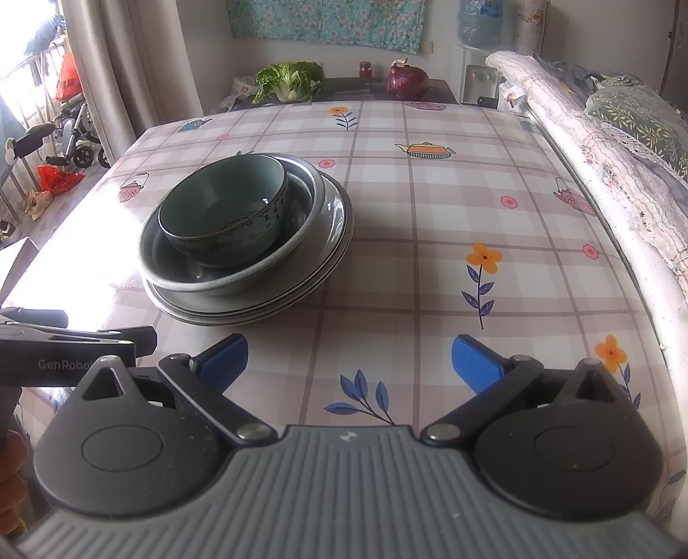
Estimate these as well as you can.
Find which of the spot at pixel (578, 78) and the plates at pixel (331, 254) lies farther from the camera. The spot at pixel (578, 78).
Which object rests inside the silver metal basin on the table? A dark green bowl
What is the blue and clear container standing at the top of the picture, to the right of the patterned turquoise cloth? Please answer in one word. Bottle
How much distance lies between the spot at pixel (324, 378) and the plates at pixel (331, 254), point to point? ~8.9 cm.
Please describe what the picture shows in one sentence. A black gripper with blue fingertip pads faces a table covered with a checked, floral-printed cloth, on which a stack of bowls and plates stands, with a leafy green vegetable and a red onion behind it.
